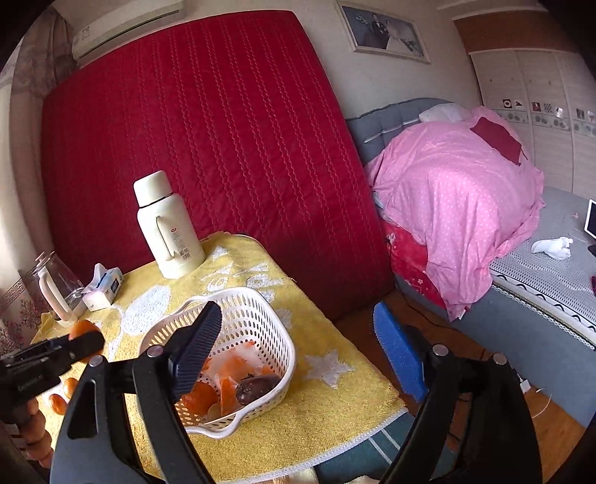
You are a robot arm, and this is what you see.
Q: Distance of pixel (349, 270) from the lens?
A: 116.4 centimeters
Q: Please report the distance between the lens and pixel (355, 223).
A: 114.4 centimeters
Q: Can you tell how far pixel (344, 272) is from the camera?
A: 115.8 centimeters
Q: Depth reading at pixel (213, 415)?
A: 16.7 centimeters
Q: Report the depth value at pixel (474, 130).
A: 105.6 centimeters
